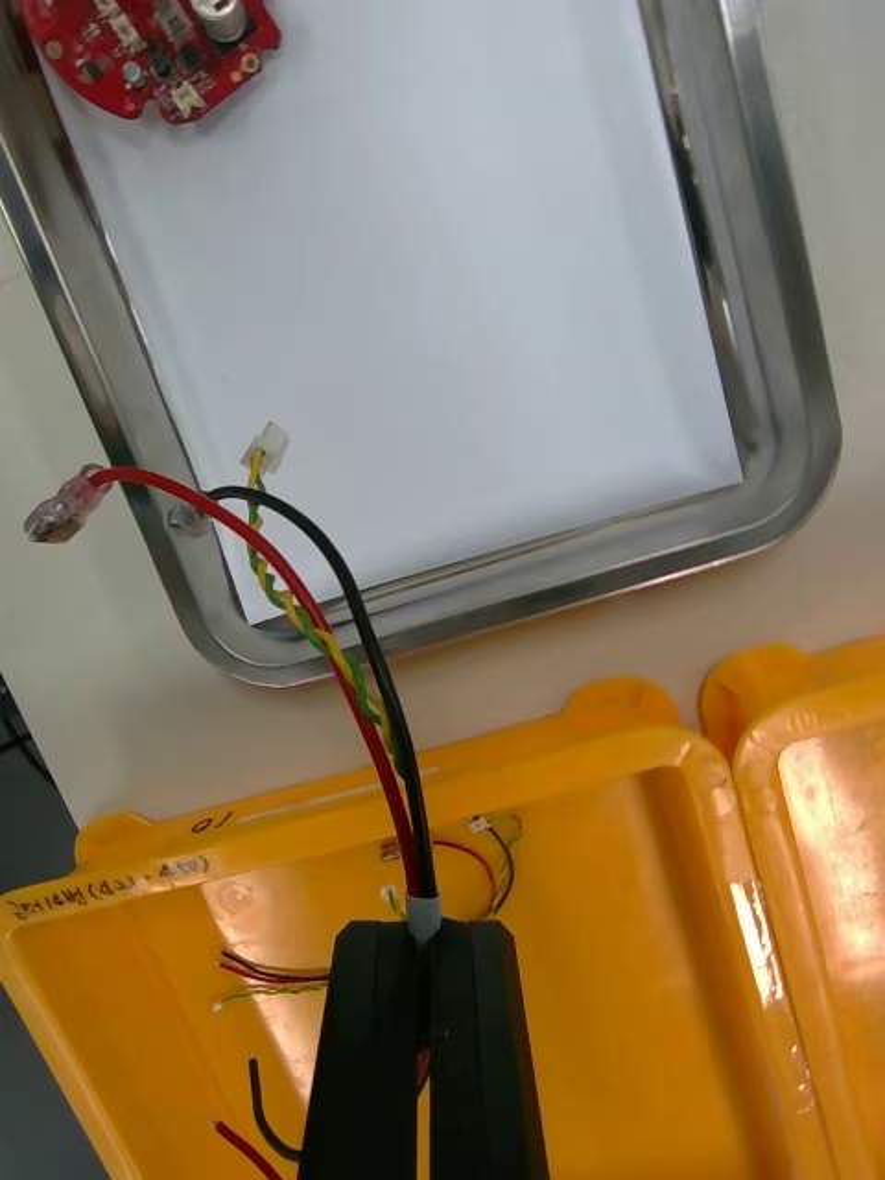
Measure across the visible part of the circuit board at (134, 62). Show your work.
Physical span ≈ 7.5 cm
Edges: (48, 62), (262, 62)
Span in pixels = 262 - 48 = 214 px
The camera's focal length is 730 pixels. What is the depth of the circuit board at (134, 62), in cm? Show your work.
Distance from the camera = focal length × physical span / span in pixels = 730 × 7.5 / 214 = 25.6 cm
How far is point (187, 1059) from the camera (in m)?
0.374
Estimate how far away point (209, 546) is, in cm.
30.3
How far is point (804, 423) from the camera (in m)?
0.253
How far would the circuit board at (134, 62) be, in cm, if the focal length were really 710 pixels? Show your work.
Distance from the camera = focal length × physical span / span in pixels = 710 × 7.5 / 214 = 24.9 cm
